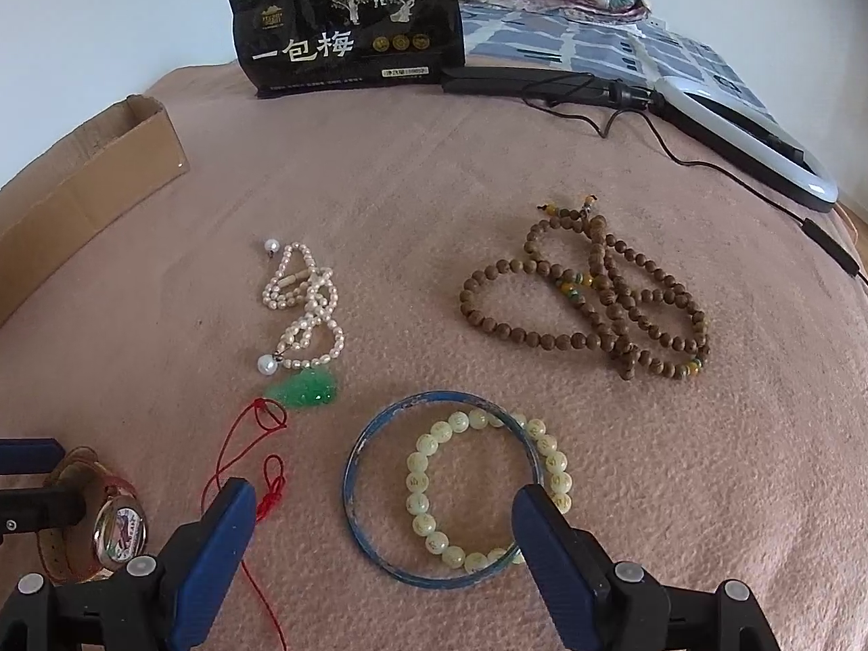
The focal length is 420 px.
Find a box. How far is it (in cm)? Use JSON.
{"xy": [125, 153], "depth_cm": 24.7}
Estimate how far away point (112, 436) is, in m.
0.170
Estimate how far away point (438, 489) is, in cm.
14.2
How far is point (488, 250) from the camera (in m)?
0.201
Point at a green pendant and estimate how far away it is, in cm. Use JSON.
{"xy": [313, 386], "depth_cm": 16.9}
